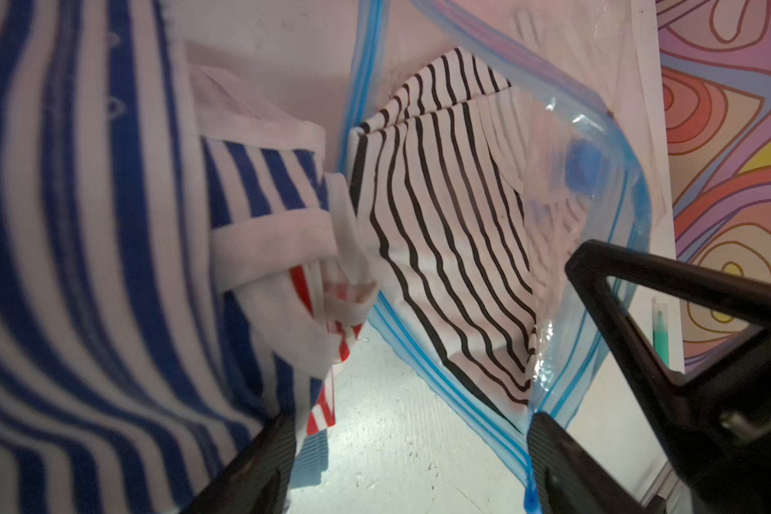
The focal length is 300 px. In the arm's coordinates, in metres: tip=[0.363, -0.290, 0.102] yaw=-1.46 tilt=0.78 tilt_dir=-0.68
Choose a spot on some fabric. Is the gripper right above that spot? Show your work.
Fabric: pixel (439, 151)
Going straight down, the gripper lands at: (321, 368)
Error right in the image ≈ 0.073 m
Error up in the image ≈ 0.126 m
Image right, in the arm's axes = (cos(yaw), sin(yaw)) = (cos(-1.46), sin(-1.46)) = (0.111, -0.994)
Image up, in the arm's axes = (-sin(yaw), cos(yaw)) = (0.994, 0.111)
Move = error right · image right + error up · image up = 0.073 · (0.111, -0.994) + 0.126 · (0.994, 0.111) = (0.133, -0.059) m
Target = tip + move = (0.363, -0.290) + (0.133, -0.059) = (0.496, -0.349) m
Distance to move = √(0.133² + (-0.059)²) = 0.145 m
Lined up (within 0.02 m)? 0.145 ≥ 0.02, so no
